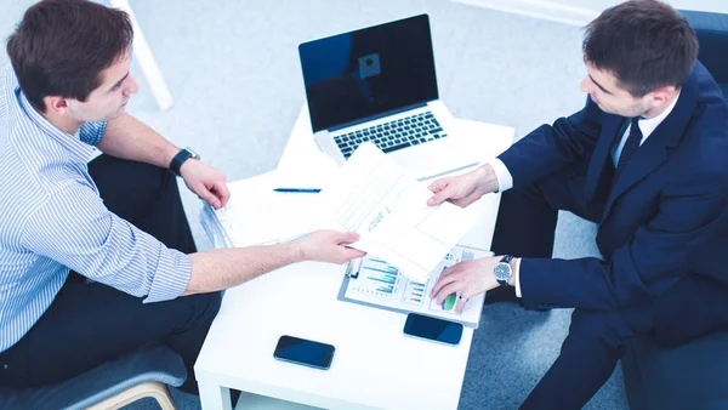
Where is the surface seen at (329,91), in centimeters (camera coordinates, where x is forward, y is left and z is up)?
(204, 10, 33)

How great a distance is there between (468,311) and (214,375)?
62 centimetres

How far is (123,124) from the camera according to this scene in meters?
2.07

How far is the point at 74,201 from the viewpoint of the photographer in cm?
153

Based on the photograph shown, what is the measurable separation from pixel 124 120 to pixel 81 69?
0.54 m

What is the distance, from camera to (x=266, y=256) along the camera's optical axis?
1704 mm

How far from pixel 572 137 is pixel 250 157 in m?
1.37

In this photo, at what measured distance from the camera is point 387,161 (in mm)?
1788

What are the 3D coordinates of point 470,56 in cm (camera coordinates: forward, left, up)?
(331, -50, 70)

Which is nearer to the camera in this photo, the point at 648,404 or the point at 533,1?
the point at 648,404

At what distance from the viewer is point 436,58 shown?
3.28 meters

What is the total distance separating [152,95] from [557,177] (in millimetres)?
1823

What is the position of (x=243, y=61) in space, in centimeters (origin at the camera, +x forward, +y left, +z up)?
(331, 56, 67)

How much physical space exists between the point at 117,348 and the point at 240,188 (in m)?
0.53

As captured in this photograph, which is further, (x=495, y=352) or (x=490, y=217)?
(x=495, y=352)

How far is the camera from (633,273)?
1696mm

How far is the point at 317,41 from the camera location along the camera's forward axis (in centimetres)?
194

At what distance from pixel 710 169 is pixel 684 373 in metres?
0.55

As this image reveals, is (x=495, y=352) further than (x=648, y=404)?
Yes

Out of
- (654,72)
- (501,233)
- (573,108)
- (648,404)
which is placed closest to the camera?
(654,72)

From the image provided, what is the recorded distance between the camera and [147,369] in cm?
172

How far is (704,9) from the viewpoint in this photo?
123 inches

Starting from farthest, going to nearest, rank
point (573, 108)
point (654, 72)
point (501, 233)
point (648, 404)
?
1. point (573, 108)
2. point (501, 233)
3. point (648, 404)
4. point (654, 72)
